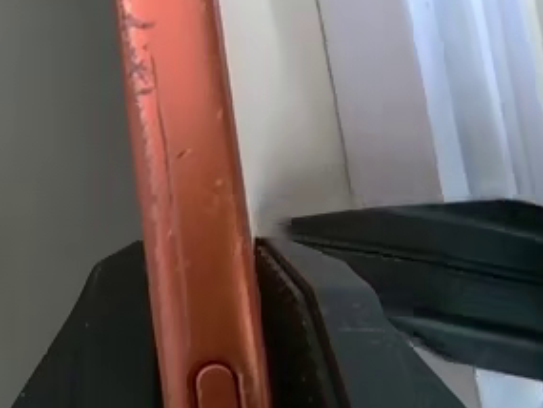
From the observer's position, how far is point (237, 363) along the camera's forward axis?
62mm

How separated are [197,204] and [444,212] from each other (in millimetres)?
86

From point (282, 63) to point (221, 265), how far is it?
0.101 meters

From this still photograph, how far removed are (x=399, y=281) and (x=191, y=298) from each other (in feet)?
0.269

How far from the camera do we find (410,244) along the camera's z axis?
0.456 feet

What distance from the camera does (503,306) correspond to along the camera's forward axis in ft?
0.469

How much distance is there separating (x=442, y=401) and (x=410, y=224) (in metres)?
0.072

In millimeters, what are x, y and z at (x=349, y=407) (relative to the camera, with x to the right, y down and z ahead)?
(6, 17, 65)

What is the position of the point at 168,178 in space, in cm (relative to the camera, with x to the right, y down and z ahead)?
(-0.9, -0.2, 6.4)

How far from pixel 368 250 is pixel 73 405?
0.269 ft

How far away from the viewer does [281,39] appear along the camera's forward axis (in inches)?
6.25

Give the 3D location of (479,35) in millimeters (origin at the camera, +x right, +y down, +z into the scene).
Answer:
(61, -50, 237)

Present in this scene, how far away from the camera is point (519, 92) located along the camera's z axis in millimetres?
246

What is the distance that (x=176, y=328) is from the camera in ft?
0.204

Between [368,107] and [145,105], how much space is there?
0.364 ft

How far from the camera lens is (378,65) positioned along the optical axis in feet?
0.557

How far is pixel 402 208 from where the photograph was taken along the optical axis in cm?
14.0

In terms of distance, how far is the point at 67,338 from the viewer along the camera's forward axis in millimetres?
70
